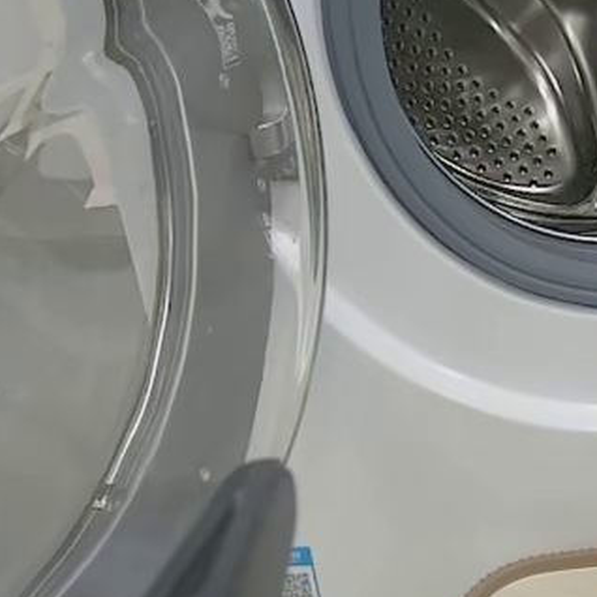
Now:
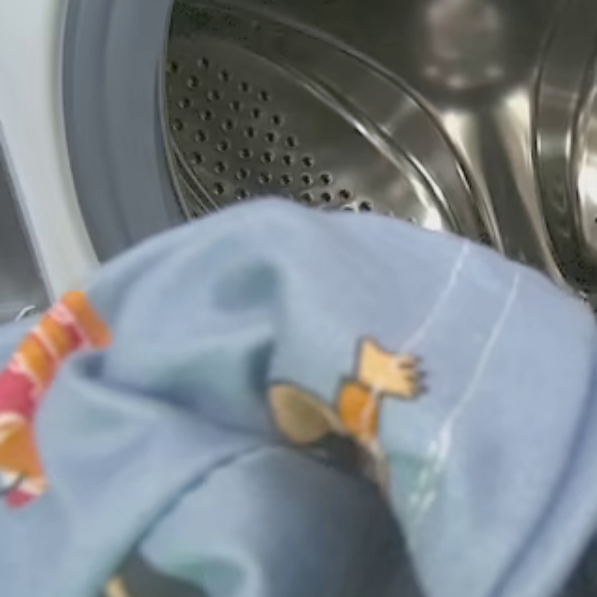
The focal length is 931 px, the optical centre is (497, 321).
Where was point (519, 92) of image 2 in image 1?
out of view
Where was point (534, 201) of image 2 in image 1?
out of view
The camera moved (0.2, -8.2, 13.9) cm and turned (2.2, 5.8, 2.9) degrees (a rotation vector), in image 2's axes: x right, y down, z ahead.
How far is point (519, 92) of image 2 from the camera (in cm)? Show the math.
Match in image 1: out of view, so can't triangulate
Estimated depth: about 61.7 cm
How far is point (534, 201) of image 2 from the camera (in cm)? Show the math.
Match in image 1: out of view, so can't triangulate
Estimated depth: about 65.2 cm
